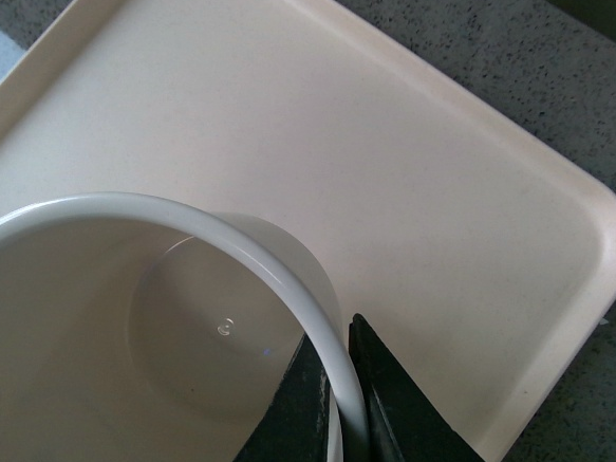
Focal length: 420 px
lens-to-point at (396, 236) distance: 21 cm
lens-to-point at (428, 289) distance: 21 cm
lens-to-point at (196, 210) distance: 7 cm
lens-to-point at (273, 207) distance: 21 cm
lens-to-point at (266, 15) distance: 23 cm
